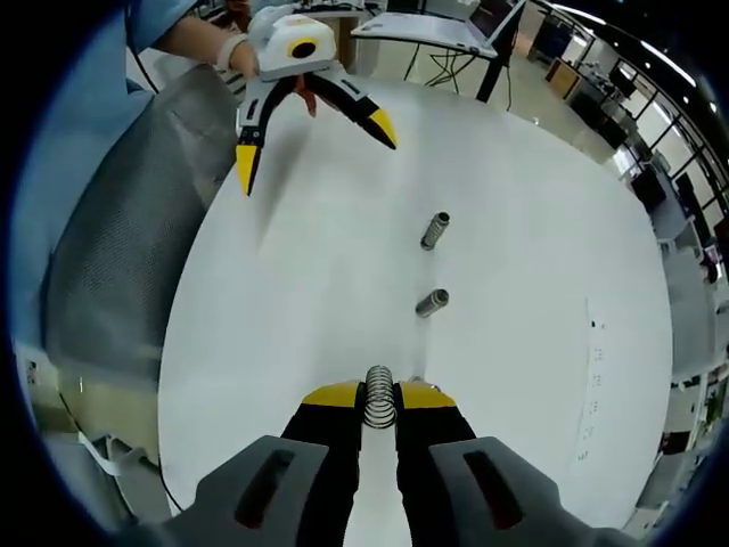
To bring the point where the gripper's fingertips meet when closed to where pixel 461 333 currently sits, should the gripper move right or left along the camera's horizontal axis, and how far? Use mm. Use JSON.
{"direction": "right", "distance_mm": 87}

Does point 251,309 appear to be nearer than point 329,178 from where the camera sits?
Yes

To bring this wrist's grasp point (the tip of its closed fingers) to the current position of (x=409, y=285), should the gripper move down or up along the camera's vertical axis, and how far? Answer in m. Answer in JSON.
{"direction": "up", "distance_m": 0.055}

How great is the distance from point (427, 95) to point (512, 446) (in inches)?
23.92

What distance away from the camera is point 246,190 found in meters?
0.19

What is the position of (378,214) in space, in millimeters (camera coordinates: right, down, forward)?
(5, -74, 272)

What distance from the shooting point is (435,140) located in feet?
1.08

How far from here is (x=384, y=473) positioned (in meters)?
0.18

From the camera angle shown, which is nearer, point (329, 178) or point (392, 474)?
point (392, 474)

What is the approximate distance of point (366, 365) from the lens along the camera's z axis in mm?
217

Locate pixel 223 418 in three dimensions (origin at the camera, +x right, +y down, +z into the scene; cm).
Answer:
(-15.5, 14.5, 18.3)

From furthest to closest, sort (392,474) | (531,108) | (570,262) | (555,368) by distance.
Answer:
(531,108)
(570,262)
(555,368)
(392,474)

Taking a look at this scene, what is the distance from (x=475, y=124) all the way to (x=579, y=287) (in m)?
0.34

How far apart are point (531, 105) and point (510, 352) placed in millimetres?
3377

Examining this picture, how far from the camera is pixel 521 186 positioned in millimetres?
317

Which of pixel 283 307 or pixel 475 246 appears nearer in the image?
pixel 283 307

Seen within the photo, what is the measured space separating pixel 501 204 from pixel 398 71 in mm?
1930

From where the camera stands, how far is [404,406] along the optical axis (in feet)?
0.28

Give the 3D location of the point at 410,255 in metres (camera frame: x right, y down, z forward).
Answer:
(0.039, -0.025, 0.258)

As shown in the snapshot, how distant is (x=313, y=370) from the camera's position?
211 mm

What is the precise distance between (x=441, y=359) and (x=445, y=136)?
1.115 feet

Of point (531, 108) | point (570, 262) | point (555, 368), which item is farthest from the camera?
point (531, 108)

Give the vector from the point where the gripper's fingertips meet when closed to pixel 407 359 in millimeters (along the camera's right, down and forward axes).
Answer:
(28, 16, 96)

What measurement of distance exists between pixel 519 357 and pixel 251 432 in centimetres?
30.0

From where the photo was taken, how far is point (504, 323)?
24.1 centimetres

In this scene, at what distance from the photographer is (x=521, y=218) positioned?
29.4 cm

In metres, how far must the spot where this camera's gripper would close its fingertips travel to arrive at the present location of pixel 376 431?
0.11
